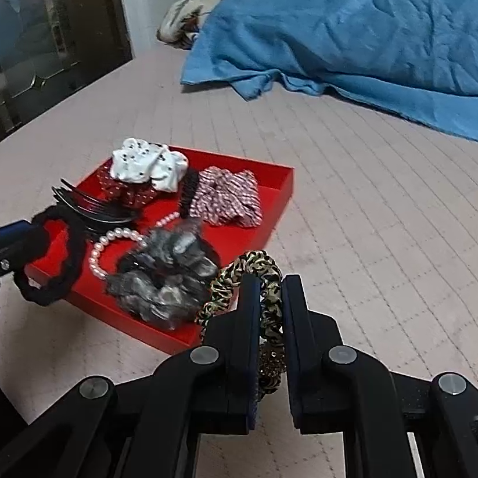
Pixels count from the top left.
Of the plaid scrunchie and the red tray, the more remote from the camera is the plaid scrunchie.
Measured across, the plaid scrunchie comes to 2.6 in.
